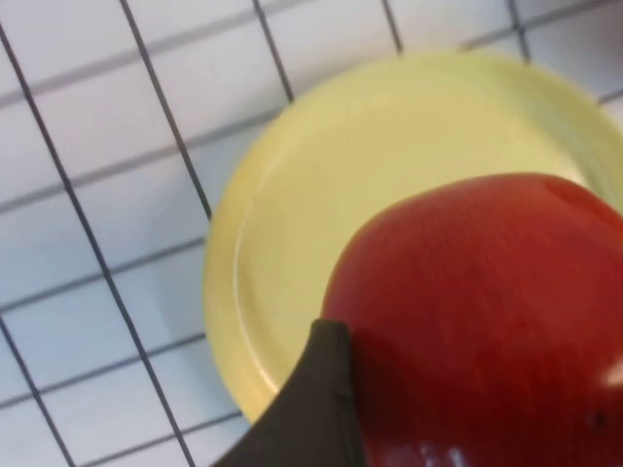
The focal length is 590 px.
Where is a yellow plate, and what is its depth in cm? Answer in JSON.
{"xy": [396, 128], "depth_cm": 25.0}
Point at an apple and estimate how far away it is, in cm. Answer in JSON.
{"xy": [477, 294], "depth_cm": 9.2}
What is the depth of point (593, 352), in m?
0.086
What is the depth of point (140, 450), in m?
0.279
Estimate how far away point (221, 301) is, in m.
0.260
